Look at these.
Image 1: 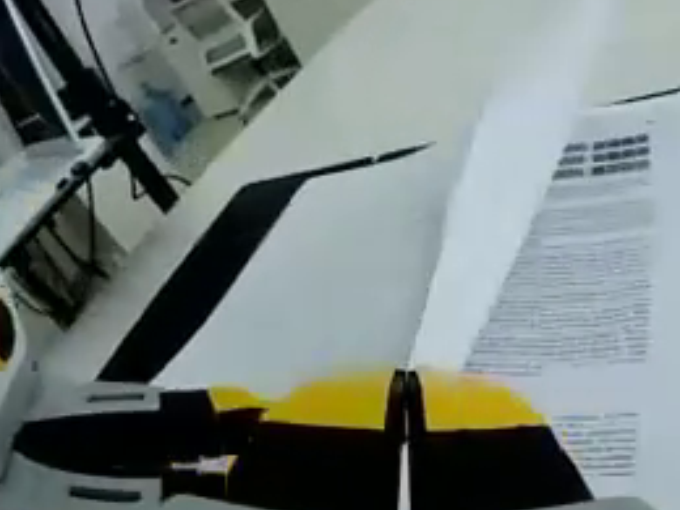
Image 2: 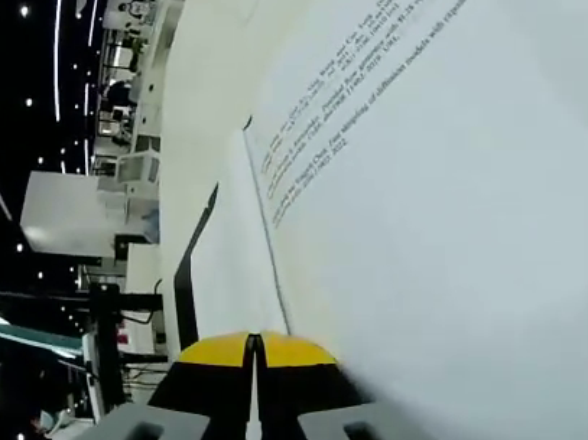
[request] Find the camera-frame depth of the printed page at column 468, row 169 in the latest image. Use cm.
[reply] 7.0
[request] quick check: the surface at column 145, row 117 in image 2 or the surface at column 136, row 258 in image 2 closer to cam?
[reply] surface at column 136, row 258 in image 2
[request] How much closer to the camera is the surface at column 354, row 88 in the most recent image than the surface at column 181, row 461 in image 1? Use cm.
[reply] 12.6
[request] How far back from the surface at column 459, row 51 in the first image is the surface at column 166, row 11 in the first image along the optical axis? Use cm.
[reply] 279.4
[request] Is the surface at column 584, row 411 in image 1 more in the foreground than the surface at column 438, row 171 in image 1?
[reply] yes
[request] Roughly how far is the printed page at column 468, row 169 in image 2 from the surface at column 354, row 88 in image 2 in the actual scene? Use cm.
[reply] 5.6
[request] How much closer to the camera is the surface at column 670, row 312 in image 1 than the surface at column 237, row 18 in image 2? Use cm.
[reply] 5.7
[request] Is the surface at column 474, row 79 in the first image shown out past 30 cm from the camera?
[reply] yes
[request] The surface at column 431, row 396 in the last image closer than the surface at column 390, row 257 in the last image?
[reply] yes
